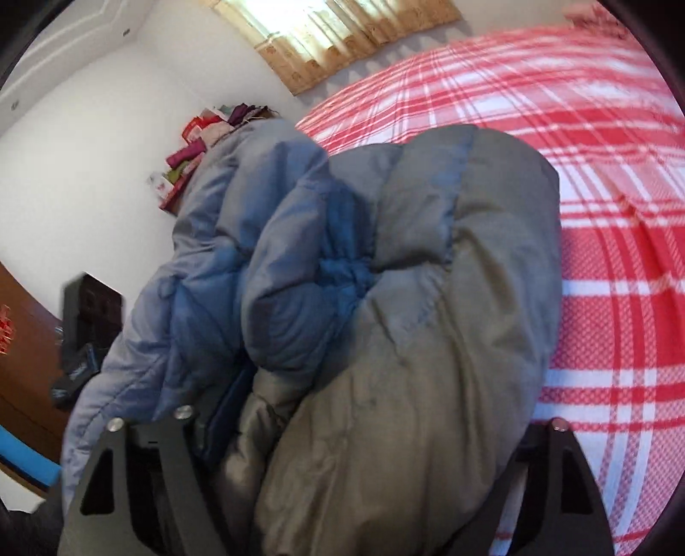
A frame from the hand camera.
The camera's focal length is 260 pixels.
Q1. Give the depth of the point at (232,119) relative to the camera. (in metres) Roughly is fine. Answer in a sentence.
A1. The distance between the lens and the point at (232,119) is 1.68 metres.

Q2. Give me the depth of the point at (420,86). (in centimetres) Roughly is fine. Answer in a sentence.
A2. The depth of the point at (420,86) is 36 centimetres.

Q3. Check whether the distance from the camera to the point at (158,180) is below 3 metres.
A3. yes

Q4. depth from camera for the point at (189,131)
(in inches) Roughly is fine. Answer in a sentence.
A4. In camera coordinates, the point at (189,131) has a depth of 65 inches.

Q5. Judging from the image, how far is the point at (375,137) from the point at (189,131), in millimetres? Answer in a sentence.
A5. The estimated distance from the point at (189,131) to the point at (375,137) is 2159 millimetres.

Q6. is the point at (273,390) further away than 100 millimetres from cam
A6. no

